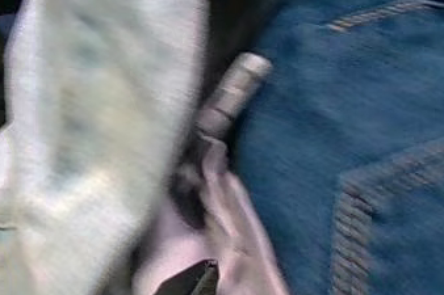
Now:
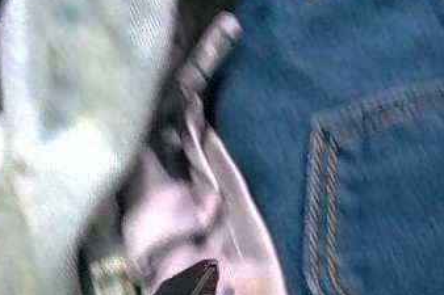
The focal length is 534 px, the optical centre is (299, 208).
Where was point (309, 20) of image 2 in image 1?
[339, 61]
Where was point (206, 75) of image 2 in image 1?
[229, 116]
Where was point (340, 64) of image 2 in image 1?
[371, 113]
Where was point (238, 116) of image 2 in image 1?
[261, 164]
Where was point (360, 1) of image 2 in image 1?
[393, 41]
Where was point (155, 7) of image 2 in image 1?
[178, 55]
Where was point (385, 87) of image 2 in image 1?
[418, 140]
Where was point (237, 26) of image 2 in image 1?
[263, 64]
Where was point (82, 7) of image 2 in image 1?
[99, 48]
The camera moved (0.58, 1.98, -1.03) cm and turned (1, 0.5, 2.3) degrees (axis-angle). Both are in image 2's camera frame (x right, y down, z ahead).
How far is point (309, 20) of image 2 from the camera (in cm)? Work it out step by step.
Same point in image 1: (339, 61)
Lens distortion: small
Corrected for the turn = (339, 61) rotated by (-1, -0.5, -2.3) degrees = (328, 70)
Shift in y = 70 - 20 = 50 px
Pixels from centre = 70 - 208 = -138 px
Depth = (focal length × move down - pixels from centre × move ahead) / shift = (534 × 1.98 - (-138) × (-1.03)) / 50 = (1057.32 - 142.14) / 50 = 915.18 / 50 = 18.3 cm
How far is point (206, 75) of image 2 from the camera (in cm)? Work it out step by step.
Same point in image 1: (229, 116)
Lens distortion: small
Corrected for the turn = (229, 116) rotated by (-1, -0.5, -2.3) degrees = (221, 128)
Shift in y = 128 - 75 = 53 px
Pixels from centre = 128 - 208 = -80 px
Depth = (focal length × move down - pixels from centre × move ahead) / shift = (534 × 1.98 - (-80) × (-1.03)) / 53 = (1057.32 - 82.4) / 53 = 974.92 / 53 = 18.4 cm
